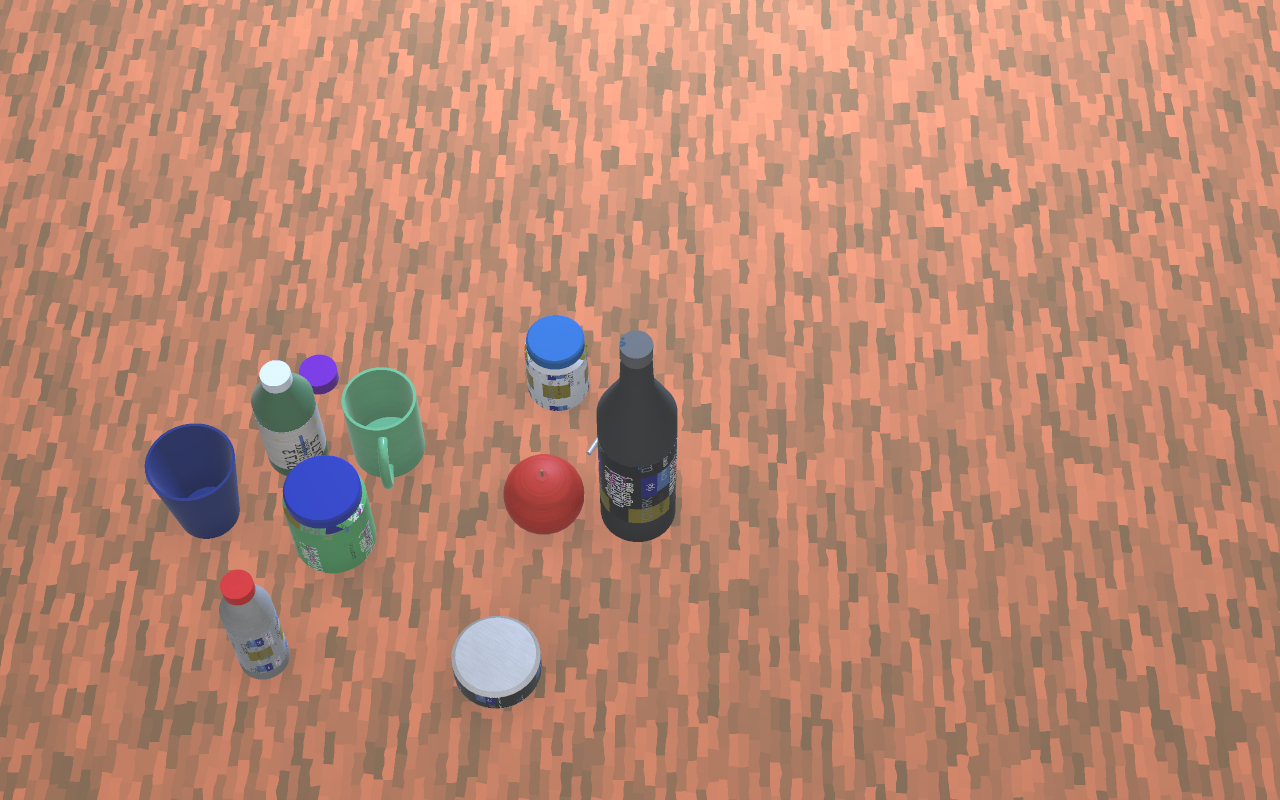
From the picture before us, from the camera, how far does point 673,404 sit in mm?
1843

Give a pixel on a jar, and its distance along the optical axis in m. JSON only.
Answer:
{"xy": [556, 363], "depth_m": 1.990}

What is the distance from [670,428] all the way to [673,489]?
4.87 inches

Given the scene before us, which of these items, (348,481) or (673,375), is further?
(673,375)

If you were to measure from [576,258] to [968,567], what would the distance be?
1.801 feet

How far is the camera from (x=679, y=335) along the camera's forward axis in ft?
6.949

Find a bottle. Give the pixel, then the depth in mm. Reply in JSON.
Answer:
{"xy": [287, 417], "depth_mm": 1938}

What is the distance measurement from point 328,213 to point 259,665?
56.4cm

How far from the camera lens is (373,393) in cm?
201.8

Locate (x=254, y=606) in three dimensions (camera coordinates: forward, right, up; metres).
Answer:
(1.806, -0.351, -0.188)

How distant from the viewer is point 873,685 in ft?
6.243

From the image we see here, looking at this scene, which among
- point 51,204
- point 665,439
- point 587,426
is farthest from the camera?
point 51,204

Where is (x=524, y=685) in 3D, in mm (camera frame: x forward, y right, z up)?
(1870, -109, -269)

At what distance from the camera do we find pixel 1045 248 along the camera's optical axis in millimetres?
2177

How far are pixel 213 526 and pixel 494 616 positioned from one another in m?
0.301

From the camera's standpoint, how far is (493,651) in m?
1.885

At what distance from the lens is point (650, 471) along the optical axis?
6.135 ft

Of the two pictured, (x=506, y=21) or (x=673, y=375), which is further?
(x=506, y=21)

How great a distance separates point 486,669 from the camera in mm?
1875
